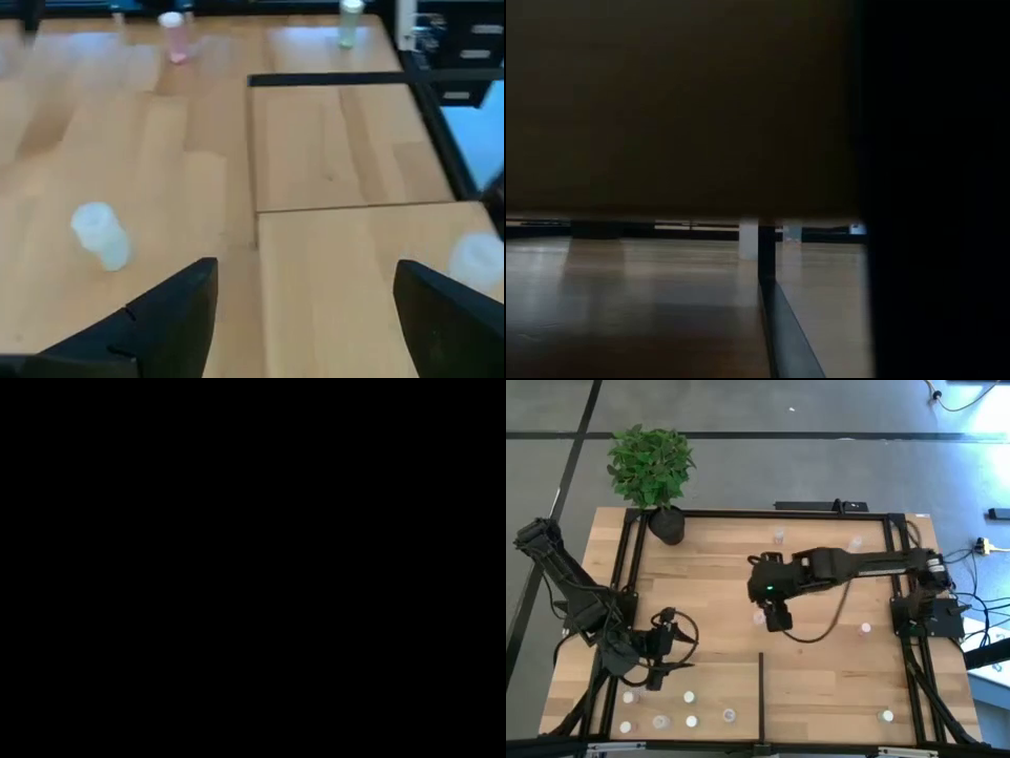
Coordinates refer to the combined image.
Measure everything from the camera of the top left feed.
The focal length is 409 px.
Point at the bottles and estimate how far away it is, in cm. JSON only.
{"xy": [100, 236], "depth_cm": 32.7}
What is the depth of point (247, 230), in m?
0.395
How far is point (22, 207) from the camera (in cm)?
40.8
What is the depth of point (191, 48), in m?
0.589
